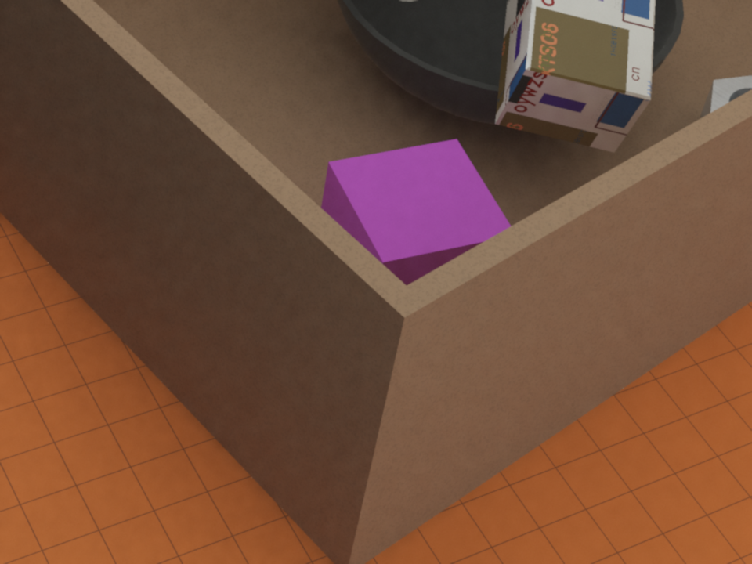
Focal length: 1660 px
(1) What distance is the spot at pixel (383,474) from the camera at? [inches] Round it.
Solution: 19 inches
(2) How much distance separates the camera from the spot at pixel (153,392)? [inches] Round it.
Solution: 22 inches
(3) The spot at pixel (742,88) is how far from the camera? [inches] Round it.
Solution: 26 inches
